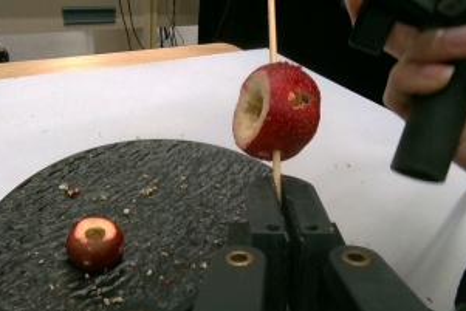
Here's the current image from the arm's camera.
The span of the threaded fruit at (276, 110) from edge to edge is 1 inch.
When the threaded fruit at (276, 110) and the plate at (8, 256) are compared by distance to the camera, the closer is the threaded fruit.
